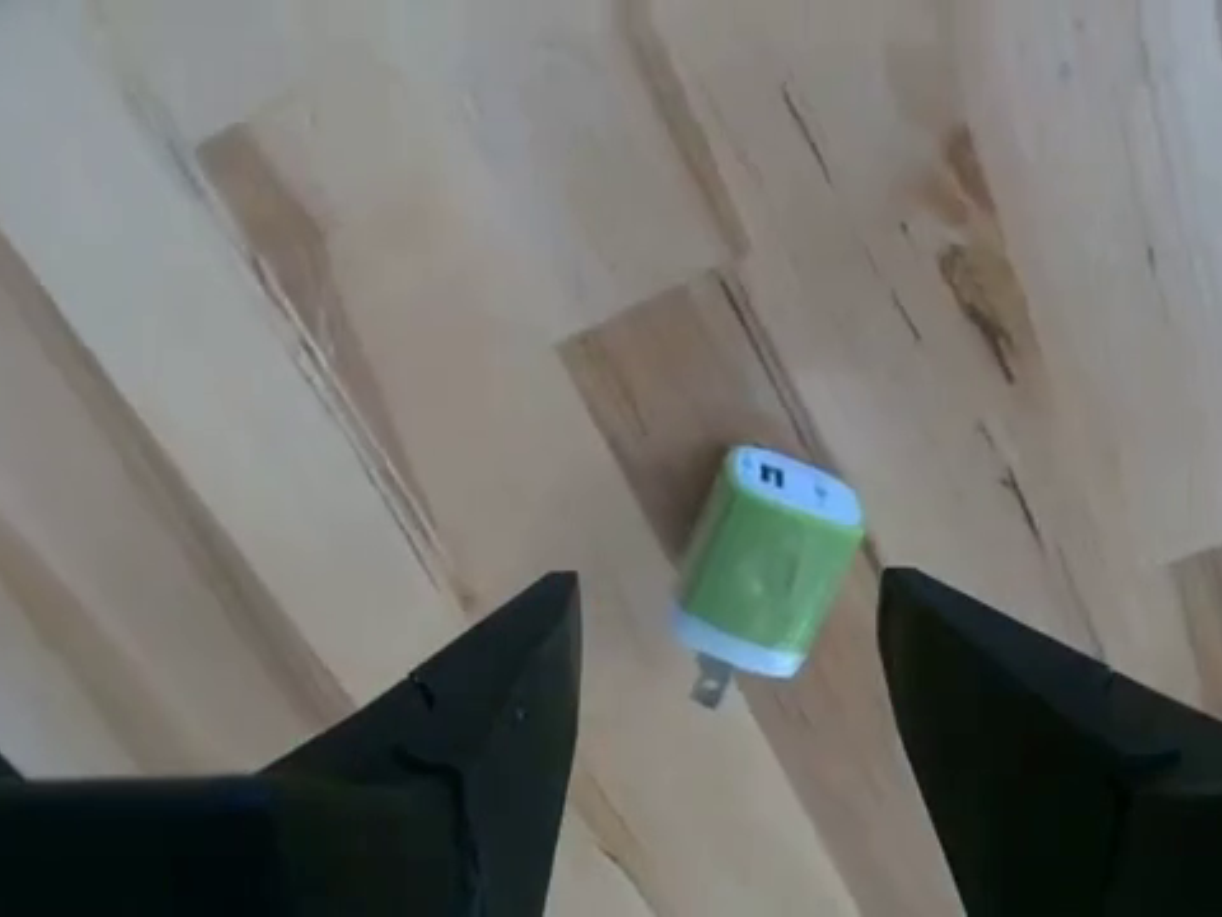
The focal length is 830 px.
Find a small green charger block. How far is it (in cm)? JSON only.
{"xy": [780, 533], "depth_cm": 15.0}
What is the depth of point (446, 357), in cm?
16.8
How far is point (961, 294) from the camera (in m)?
0.160
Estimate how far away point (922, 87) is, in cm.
14.8
